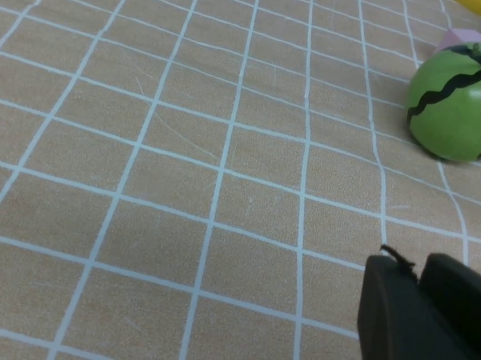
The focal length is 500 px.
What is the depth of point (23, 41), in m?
0.30
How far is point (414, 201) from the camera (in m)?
0.30
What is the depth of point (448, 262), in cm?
11.0
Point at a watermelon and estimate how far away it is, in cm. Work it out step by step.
Position in the image: (470, 103)
Opposite edges: (471, 43), (471, 161)
Span in pixels = 161 − 43 = 118 px
True span ≈ 7.3 cm
Distance = focal length × true span / span in pixels = 500 × 7.3 / 118 = 30.9 cm
